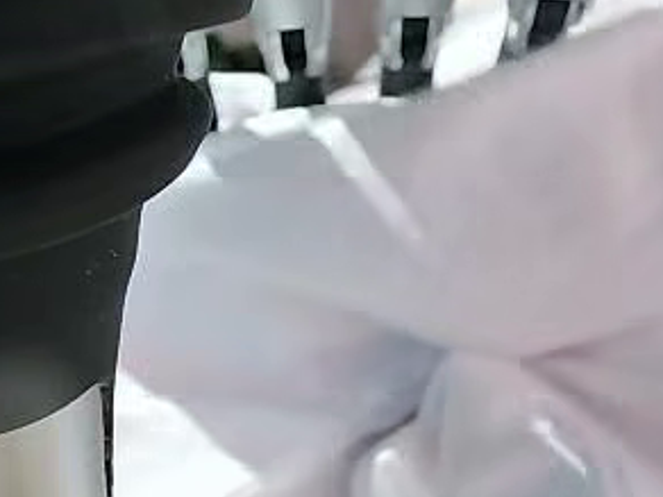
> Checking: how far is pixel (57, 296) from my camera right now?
Roughly 6.4 centimetres from the viewpoint.
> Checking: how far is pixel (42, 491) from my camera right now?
Roughly 7.1 centimetres from the viewpoint.
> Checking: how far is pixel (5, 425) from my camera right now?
Roughly 6.6 centimetres from the viewpoint.
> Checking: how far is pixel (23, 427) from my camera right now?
Roughly 6.7 centimetres from the viewpoint.
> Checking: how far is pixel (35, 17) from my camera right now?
Roughly 4.8 centimetres from the viewpoint.
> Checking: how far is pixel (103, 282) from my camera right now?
Roughly 6.8 centimetres from the viewpoint.
